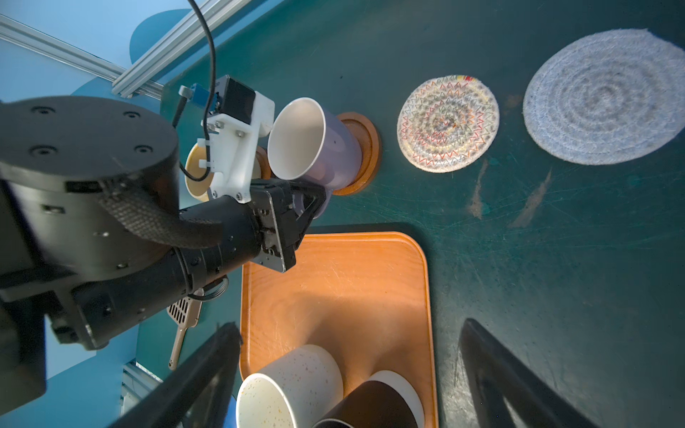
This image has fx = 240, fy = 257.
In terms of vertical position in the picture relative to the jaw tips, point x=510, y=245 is further up.
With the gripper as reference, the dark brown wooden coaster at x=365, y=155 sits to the right.
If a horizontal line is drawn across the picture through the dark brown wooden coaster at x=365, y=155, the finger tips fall below it.
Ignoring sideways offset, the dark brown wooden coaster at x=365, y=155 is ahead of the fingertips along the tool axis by 241mm.
